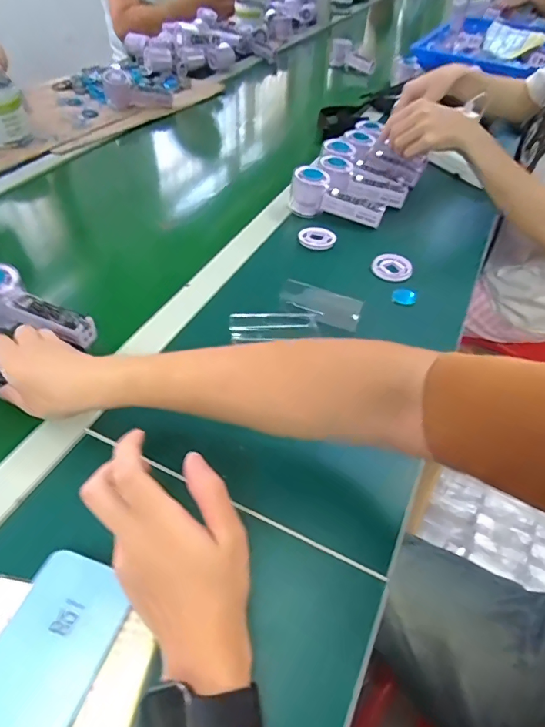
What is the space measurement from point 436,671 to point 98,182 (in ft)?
7.989

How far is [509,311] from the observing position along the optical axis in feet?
2.840

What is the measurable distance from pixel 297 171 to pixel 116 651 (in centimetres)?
62.8

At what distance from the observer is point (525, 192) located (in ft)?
2.058

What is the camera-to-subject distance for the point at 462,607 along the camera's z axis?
47.5cm

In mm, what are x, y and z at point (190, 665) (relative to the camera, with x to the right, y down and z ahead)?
(-48, 176, 257)

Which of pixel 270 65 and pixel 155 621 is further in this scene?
pixel 270 65

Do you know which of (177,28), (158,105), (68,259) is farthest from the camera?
(68,259)

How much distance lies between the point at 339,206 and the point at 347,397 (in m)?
0.450

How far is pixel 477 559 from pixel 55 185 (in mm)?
2347

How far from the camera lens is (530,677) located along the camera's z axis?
1.424 ft

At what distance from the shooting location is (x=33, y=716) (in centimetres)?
27.2

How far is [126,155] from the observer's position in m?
2.237

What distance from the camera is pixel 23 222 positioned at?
2140 millimetres

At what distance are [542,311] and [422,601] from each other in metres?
0.626

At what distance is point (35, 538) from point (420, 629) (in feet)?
1.314

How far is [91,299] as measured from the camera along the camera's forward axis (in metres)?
2.516

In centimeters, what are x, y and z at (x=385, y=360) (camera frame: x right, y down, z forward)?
(7.8, -0.2, 30.6)

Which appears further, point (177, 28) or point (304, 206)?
point (177, 28)

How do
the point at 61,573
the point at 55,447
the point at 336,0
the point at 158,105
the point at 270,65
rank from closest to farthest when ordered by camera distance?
the point at 61,573 → the point at 55,447 → the point at 158,105 → the point at 270,65 → the point at 336,0

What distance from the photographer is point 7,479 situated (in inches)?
15.40

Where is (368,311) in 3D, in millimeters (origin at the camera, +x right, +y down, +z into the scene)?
(173, -94, 794)
